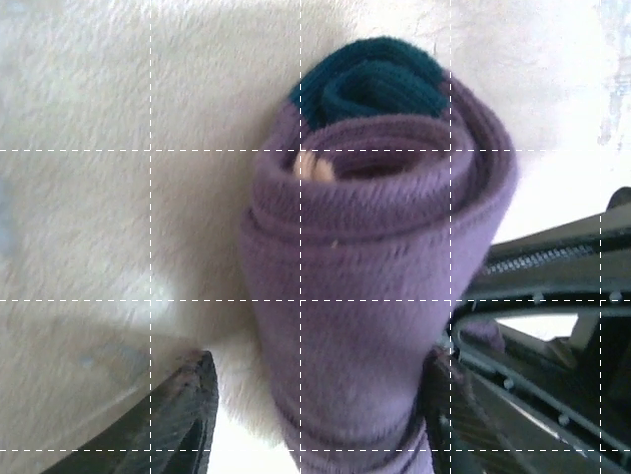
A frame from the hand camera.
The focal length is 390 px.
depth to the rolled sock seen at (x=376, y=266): 6.3cm
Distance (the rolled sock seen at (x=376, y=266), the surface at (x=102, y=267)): 5.5cm
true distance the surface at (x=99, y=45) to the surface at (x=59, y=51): 0.7cm
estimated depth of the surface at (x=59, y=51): 6.8cm
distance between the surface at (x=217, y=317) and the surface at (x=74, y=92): 5.8cm
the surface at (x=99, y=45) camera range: 7.2cm
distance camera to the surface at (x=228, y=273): 9.8cm
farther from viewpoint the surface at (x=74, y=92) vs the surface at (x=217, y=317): The surface at (x=217, y=317)
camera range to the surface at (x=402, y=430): 8.7cm
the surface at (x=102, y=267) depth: 7.8cm
